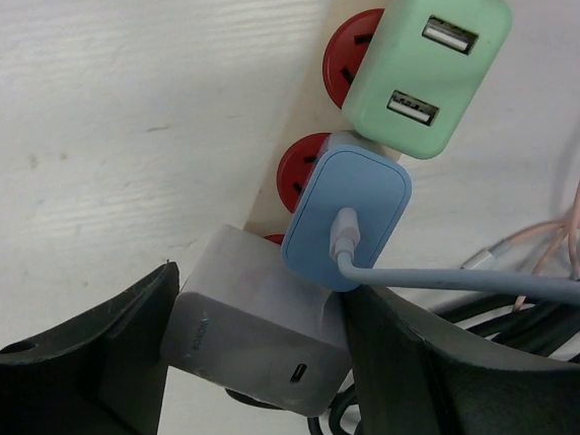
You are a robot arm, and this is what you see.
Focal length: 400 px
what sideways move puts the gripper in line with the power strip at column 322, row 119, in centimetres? 2.7 cm to the right
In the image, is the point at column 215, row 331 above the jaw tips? no
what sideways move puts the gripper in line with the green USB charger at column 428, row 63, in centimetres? 4.6 cm to the right
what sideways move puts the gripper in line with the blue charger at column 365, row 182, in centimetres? 3.0 cm to the right
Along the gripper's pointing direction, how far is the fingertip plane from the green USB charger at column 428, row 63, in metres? 0.020 m
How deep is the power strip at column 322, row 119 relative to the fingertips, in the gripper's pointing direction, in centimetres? 6.7 cm
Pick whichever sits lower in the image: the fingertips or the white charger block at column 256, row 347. the white charger block at column 256, row 347
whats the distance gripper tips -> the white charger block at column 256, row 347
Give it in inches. 1.5 in
